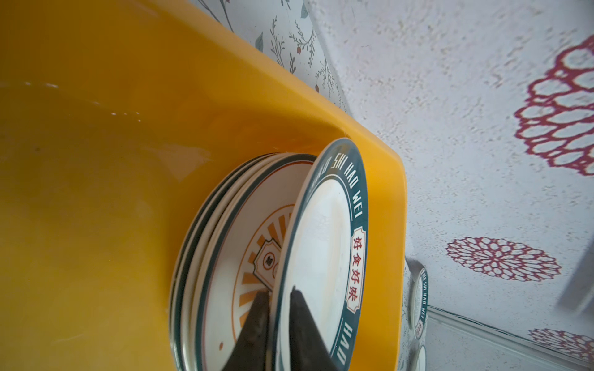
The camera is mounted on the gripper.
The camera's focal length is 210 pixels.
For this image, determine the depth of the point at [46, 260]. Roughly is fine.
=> In this image, the depth of the point at [46, 260] is roughly 91 millimetres.
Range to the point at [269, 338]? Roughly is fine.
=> The range from the camera to the point at [269, 338] is 73 millimetres.
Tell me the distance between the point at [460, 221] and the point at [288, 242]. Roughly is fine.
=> From the point at [460, 221] to the point at [288, 242] it is 498 millimetres.
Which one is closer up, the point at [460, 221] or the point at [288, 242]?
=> Looking at the point at [460, 221] and the point at [288, 242], what sits nearer the lens is the point at [288, 242].
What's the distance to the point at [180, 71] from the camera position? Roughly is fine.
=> Seen from the camera, the point at [180, 71] lies at a depth of 89 millimetres.
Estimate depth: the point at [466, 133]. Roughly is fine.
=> The distance between the lens and the point at [466, 133] is 288 millimetres.
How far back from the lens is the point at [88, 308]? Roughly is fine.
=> The depth of the point at [88, 308] is 102 millimetres.
